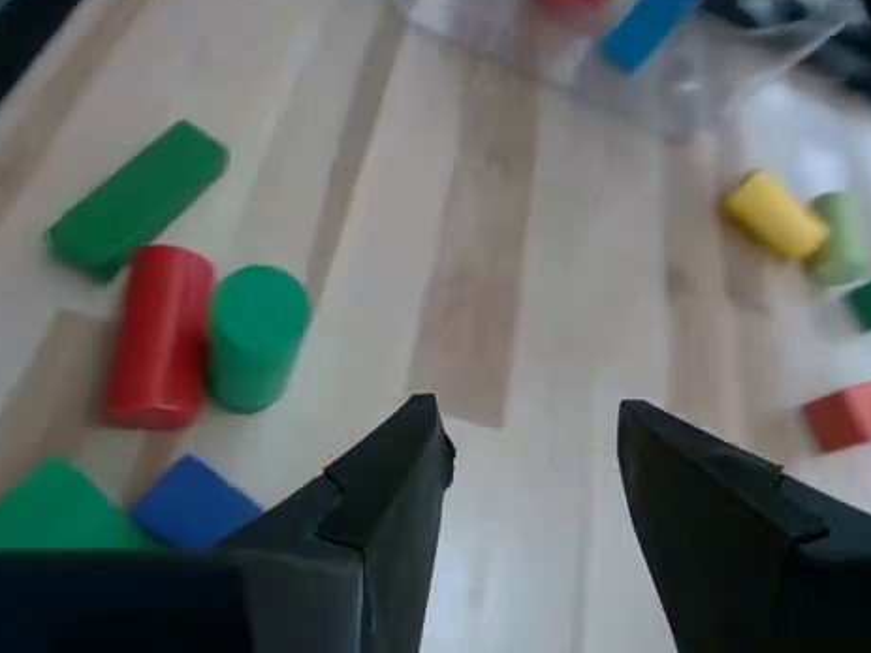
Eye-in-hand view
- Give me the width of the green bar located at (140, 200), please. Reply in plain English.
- I'd say 2.8 cm.
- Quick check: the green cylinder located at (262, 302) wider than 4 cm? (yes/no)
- No
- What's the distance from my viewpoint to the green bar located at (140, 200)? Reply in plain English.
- 23.3 cm from the camera.
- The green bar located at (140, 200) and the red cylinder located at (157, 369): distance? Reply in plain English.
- Roughly 7.6 cm in a straight line.
